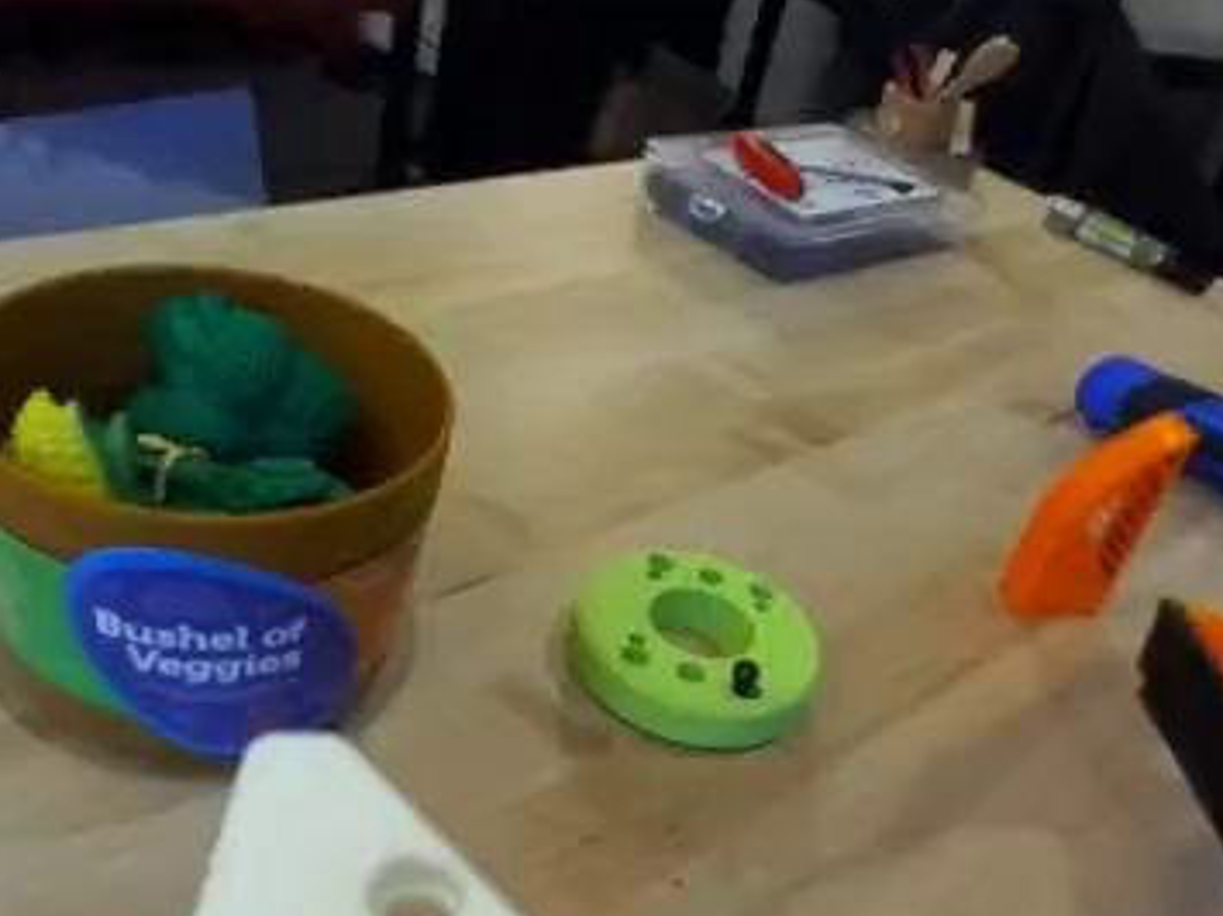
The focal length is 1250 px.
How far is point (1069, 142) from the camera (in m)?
1.631
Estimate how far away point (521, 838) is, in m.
0.368
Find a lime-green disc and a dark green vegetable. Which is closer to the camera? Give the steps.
Lime-green disc: pixel (690, 642), depth ~ 45.0 cm
Dark green vegetable: pixel (242, 387), depth ~ 36.7 cm
Depths: 36.7 < 45.0
Closer: dark green vegetable
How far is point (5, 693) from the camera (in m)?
0.371
